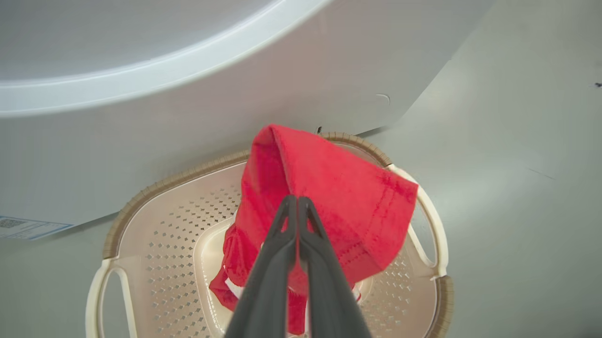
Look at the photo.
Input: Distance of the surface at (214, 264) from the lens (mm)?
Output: 292
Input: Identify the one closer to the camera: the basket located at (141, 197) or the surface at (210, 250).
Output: basket located at (141, 197)
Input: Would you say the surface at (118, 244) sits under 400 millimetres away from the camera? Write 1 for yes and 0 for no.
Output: 1
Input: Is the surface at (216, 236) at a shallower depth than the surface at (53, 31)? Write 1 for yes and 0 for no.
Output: 0
